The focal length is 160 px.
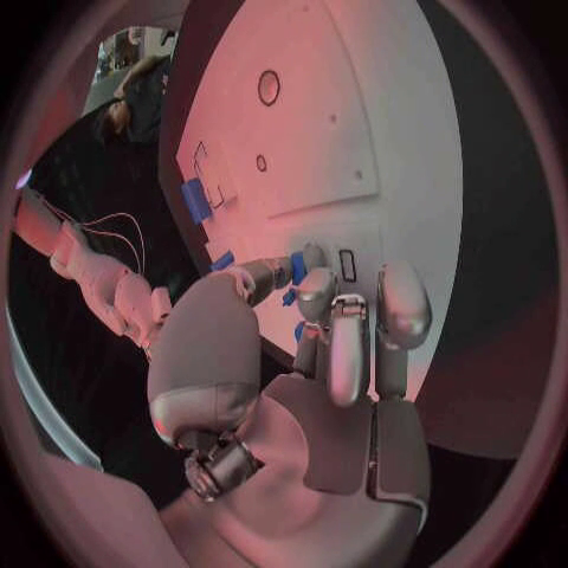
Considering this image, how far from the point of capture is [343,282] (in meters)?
0.13

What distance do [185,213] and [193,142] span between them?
24.4cm

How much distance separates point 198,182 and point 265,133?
17.0 cm

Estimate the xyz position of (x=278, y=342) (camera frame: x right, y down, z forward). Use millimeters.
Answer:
(-17, 97, 337)

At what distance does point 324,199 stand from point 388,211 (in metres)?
0.04

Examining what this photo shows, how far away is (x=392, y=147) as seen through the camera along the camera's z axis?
0.212 ft

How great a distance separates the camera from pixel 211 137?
143 millimetres

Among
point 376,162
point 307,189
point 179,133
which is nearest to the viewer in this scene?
point 376,162

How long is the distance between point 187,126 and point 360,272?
28.7 centimetres

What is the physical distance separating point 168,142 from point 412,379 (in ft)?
1.76

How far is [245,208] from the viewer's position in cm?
17.9

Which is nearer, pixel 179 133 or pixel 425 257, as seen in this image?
pixel 425 257

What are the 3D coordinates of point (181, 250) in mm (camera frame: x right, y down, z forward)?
(-436, -119, 582)

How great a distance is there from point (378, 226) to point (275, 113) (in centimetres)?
9.8

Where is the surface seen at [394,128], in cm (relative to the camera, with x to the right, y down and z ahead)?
(5.8, -6.7, 5.8)

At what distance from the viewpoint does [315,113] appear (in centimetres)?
7.7

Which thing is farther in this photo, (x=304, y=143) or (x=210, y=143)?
(x=210, y=143)

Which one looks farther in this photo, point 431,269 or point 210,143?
point 210,143

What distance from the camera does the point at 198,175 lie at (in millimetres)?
209

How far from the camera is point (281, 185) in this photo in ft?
0.41

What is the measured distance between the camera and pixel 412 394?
14.5 centimetres

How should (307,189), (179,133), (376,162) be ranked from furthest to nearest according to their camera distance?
(179,133)
(307,189)
(376,162)

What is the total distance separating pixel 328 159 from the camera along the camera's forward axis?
0.09m
